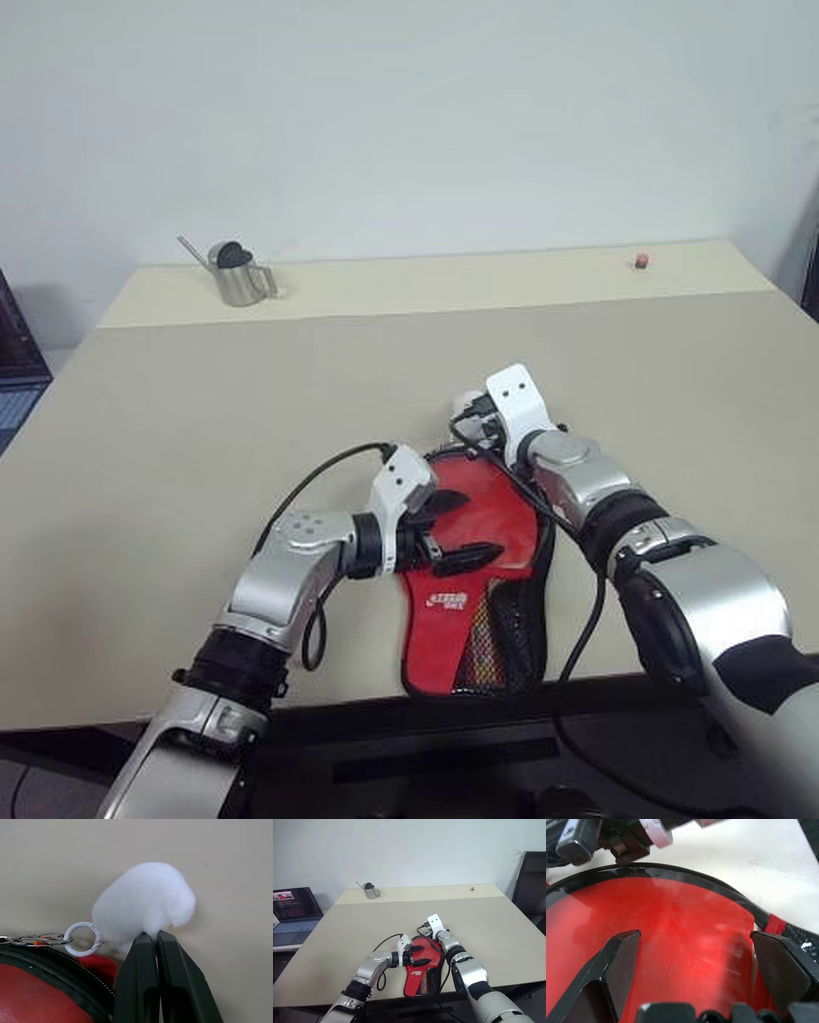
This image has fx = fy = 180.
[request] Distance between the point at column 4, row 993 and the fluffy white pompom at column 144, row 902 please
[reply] about 8.6 cm
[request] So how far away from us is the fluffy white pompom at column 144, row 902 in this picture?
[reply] about 9.4 cm
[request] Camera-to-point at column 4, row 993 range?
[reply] about 9.1 cm
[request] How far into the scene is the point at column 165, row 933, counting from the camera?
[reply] about 8.1 cm
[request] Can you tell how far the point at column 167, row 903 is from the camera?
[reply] about 9.4 cm
